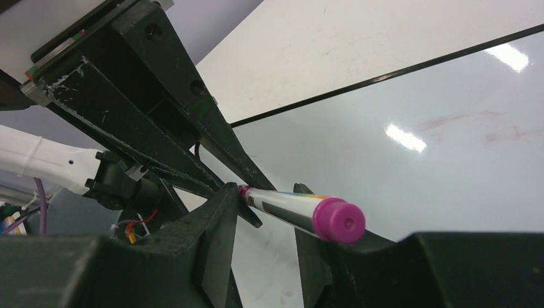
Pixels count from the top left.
lateral correction for the marker at (322, 215)	Right.
